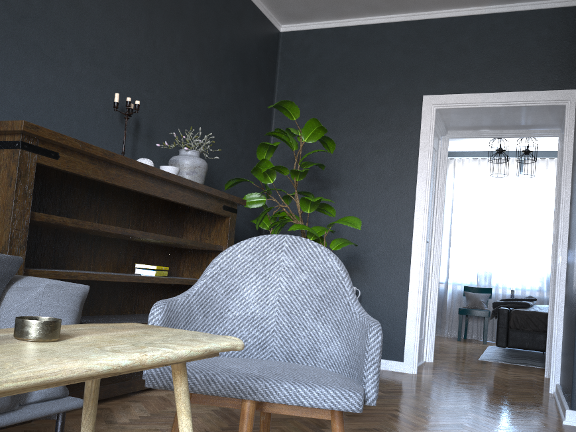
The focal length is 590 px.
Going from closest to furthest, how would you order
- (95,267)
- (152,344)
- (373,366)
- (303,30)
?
(152,344) < (373,366) < (95,267) < (303,30)

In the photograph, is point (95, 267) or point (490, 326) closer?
point (95, 267)

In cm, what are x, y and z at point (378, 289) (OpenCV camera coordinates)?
(75, 62, 489)

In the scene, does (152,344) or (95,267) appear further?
(95,267)

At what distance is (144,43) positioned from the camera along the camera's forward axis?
3.63 metres

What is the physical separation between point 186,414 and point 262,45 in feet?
15.0

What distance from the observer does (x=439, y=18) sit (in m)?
5.00

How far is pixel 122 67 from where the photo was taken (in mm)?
3445

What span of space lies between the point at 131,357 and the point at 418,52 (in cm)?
472

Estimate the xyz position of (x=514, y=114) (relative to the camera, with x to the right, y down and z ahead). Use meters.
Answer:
(1.93, -0.86, 5.07)

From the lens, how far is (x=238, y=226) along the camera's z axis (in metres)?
4.91

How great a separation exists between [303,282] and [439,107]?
11.3 feet

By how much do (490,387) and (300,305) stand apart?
3041 millimetres

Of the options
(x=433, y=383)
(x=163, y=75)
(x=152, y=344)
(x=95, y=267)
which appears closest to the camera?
(x=152, y=344)

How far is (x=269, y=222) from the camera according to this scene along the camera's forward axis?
4.41 metres

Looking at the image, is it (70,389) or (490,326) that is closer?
(70,389)

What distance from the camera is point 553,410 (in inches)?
142

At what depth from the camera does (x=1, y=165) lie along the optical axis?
89.2 inches

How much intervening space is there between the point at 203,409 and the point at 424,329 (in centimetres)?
314

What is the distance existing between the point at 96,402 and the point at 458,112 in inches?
182

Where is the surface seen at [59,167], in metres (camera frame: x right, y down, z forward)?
(-0.95, -0.20, 2.43)

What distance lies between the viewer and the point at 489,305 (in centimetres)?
879

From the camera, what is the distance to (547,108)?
15.9 feet
